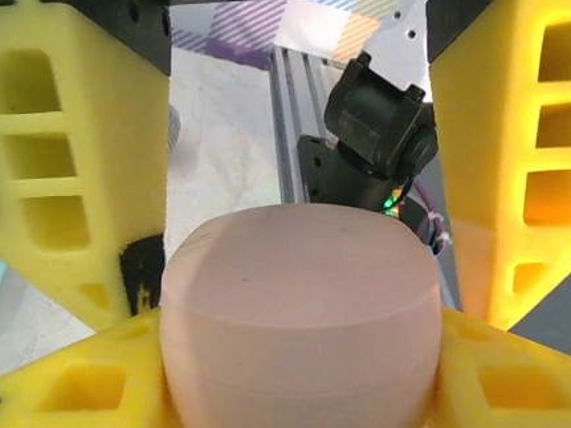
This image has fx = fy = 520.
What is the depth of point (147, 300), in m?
0.10
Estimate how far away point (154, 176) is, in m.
0.11
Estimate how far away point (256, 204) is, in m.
0.45
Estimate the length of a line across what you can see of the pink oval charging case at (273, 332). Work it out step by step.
Real size ≈ 3.6 cm
Edges: (160, 332), (440, 332)
Size in the image = 440 - 160 = 280 px
